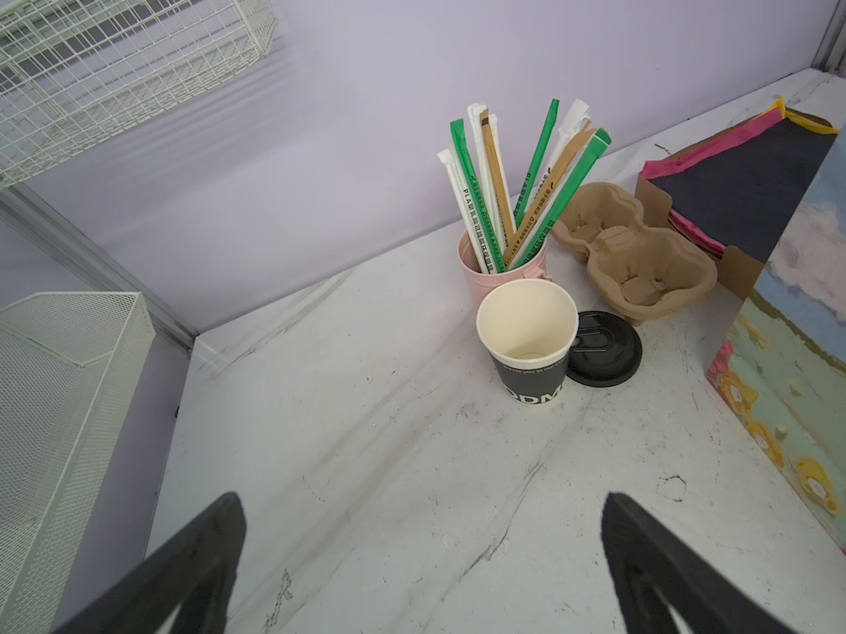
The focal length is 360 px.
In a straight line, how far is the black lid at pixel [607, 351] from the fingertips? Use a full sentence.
The distance from the fingertips to the black lid at pixel [607, 351] is 13.5 inches.
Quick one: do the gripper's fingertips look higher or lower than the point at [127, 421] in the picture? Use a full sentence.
In the picture, the gripper's fingertips appear lower than the point at [127, 421].
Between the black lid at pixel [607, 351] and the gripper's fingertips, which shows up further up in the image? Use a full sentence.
In the image, the black lid at pixel [607, 351] appears further up.
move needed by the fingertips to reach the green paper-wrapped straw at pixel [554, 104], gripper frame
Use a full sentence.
Measured from the fingertips in the gripper frame, the green paper-wrapped straw at pixel [554, 104] lies 4.8 inches right, 4.0 inches up and 12.3 inches forward.
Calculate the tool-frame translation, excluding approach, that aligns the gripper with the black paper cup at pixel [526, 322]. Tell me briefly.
Move 4.1 inches right and 3.3 inches down.
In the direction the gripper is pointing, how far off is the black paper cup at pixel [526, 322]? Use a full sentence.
To be level with the black paper cup at pixel [526, 322], the gripper must still advance 10.1 inches.
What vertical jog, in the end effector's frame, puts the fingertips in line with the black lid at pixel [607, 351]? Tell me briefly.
It's 4.6 inches down.
